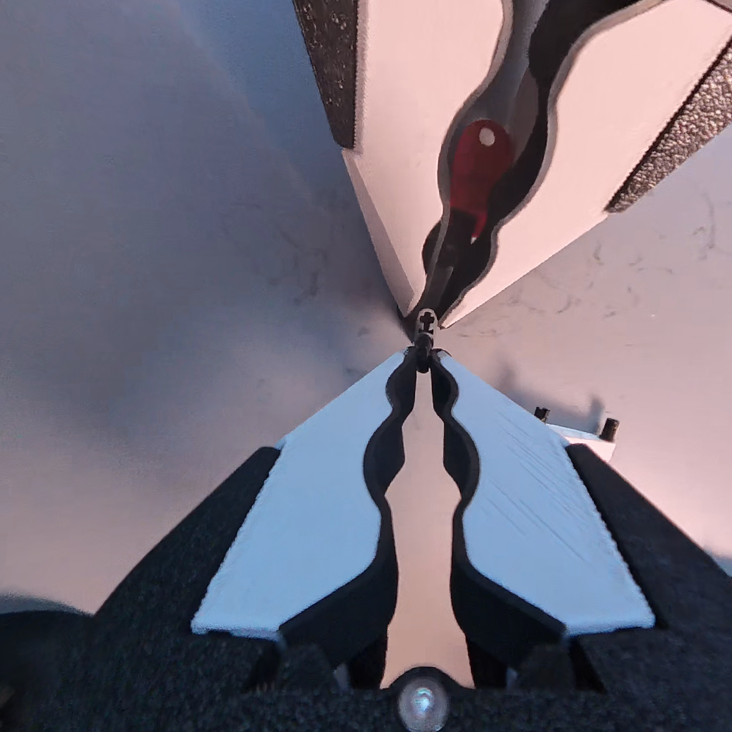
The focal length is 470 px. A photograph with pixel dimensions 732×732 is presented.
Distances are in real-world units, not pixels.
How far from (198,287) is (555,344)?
0.406 ft

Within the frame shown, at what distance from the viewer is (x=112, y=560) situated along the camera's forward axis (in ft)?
0.61

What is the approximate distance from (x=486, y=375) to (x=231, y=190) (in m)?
0.10

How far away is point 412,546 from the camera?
182 mm

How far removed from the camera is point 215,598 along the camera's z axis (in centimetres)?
6.8

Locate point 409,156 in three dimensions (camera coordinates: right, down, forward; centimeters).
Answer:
(1.0, -4.5, 10.6)

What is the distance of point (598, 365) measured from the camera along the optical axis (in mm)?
166

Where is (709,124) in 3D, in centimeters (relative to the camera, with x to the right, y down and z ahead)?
(6.8, -4.8, 8.9)

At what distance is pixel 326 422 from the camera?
10.4 cm

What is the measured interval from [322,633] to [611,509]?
0.166ft

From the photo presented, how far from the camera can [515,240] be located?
0.12m

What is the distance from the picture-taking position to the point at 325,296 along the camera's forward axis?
0.540ft

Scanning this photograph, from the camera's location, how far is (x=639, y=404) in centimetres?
16.8

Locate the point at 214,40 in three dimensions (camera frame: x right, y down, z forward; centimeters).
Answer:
(-4.2, -9.3, 15.2)

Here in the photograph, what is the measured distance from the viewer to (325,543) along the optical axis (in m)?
0.07
